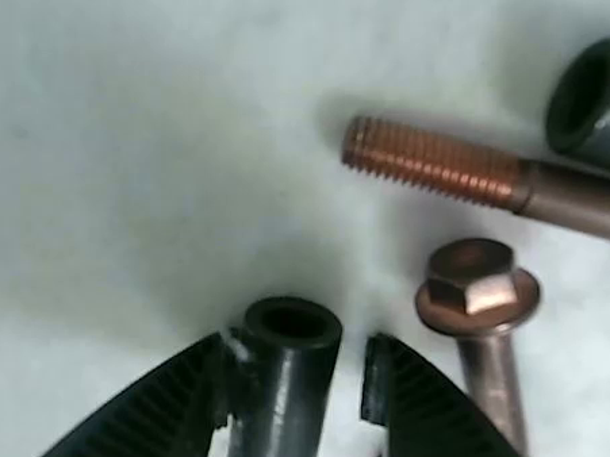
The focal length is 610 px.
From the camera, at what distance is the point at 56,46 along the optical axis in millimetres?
100

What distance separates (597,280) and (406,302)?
3.5 centimetres

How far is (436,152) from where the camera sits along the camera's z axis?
0.100 metres

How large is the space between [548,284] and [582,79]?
3.8 cm

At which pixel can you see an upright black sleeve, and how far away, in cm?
(286, 400), 11.0 cm

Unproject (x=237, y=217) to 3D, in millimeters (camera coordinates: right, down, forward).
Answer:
(-12, -2, 111)

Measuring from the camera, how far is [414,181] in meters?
0.102

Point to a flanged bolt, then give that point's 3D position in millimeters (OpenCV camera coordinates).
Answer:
(482, 300), at (29, 12, 102)

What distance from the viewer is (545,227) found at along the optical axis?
112 mm

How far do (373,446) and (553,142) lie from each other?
2.87 inches

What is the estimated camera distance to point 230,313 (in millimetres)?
120

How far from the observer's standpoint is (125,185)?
0.109 meters

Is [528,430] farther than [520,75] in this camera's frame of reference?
Yes

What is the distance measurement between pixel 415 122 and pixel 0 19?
0.070 m

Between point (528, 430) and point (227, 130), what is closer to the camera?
point (227, 130)

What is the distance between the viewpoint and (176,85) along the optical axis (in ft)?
0.337

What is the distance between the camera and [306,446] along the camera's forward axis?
11.5 centimetres

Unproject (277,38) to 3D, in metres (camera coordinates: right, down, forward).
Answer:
(-0.004, -0.031, 0.101)
